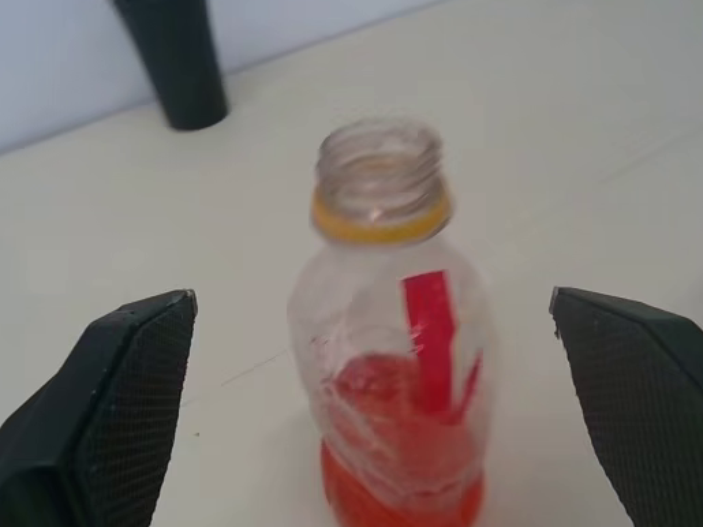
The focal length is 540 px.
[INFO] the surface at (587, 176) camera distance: 35.9cm
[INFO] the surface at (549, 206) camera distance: 33.5cm
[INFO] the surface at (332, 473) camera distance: 19.2cm
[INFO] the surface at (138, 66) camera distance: 51.1cm
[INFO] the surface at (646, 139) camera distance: 38.7cm
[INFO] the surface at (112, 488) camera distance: 6.4cm
